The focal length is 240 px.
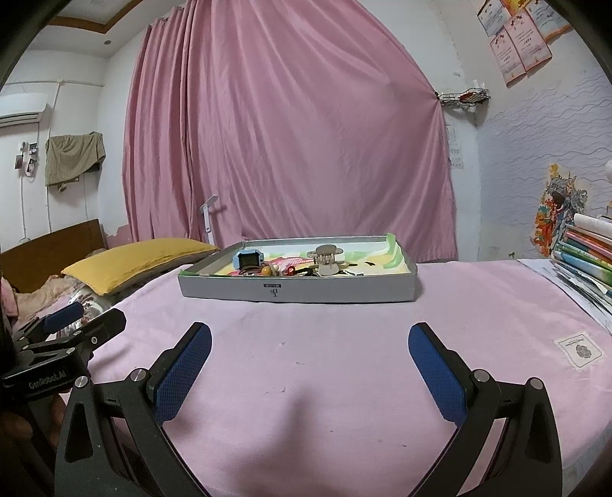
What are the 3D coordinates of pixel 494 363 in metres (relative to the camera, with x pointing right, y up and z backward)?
(0.166, -0.093, -0.142)

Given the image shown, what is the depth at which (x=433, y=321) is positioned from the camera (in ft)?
0.741

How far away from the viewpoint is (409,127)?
1.068 metres

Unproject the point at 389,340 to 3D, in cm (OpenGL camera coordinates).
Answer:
(8.1, -8.0, -21.2)

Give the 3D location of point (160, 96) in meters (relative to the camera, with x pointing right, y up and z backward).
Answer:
(-1.198, 1.317, -1.288)

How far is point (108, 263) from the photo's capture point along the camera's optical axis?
0.566m

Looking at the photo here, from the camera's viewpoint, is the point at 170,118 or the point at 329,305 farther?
the point at 170,118

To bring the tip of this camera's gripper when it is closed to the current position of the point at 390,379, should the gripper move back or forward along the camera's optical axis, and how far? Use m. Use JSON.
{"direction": "forward", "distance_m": 0.032}

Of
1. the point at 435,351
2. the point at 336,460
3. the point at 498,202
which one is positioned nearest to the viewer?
the point at 435,351

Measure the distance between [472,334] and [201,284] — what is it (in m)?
0.353

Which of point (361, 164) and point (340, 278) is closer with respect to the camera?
point (340, 278)

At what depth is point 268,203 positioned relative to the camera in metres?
1.408

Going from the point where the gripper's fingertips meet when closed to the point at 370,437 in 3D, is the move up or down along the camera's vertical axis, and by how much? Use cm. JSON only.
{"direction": "down", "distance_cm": 7.7}

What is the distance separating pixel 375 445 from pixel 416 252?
4.324 feet

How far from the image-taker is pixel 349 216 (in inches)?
52.00

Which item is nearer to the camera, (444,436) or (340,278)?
(444,436)

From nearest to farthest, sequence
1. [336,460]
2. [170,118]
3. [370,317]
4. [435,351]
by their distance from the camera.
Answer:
1. [435,351]
2. [336,460]
3. [370,317]
4. [170,118]

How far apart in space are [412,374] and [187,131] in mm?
1775

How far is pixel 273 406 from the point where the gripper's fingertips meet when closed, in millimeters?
79

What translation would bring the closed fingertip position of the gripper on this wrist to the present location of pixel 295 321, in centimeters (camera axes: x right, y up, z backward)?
(-1.5, -3.5, -13.2)

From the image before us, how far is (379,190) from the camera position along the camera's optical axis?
4.048ft

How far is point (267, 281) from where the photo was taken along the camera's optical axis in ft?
0.960

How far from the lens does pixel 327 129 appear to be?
1179mm

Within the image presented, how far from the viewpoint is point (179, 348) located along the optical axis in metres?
0.082

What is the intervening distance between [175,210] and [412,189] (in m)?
1.618

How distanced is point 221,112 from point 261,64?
429mm

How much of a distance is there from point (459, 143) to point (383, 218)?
0.685 m
